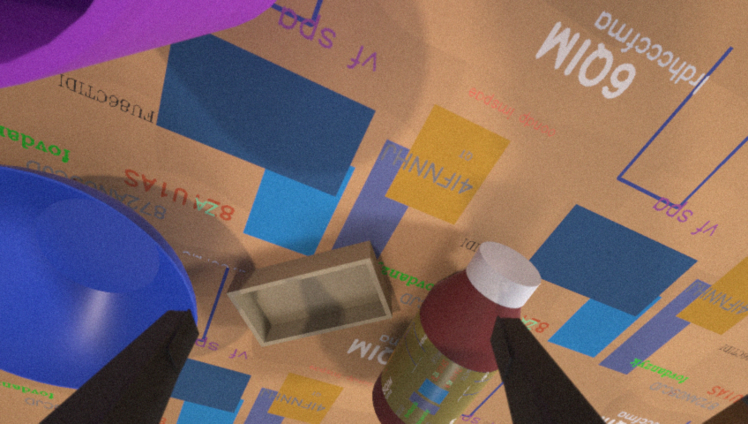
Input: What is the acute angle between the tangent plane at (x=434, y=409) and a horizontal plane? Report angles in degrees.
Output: 10
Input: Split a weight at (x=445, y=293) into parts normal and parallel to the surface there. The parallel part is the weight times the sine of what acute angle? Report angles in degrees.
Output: 89
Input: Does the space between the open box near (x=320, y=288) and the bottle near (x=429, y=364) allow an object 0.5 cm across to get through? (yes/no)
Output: Yes
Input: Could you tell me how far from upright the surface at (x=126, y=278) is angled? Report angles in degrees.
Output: 90
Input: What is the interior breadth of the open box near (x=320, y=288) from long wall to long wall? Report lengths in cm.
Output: 3.6
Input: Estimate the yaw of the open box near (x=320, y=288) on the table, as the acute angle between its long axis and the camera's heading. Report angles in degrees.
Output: 74
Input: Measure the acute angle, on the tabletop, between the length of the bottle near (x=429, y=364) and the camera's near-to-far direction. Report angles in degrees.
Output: 22
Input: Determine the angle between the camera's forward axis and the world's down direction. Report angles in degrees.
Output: 30
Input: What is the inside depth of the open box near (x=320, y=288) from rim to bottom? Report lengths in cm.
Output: 1.2
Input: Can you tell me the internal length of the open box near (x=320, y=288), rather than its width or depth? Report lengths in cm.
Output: 7.0
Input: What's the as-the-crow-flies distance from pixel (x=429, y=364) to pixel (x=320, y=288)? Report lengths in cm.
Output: 6.8
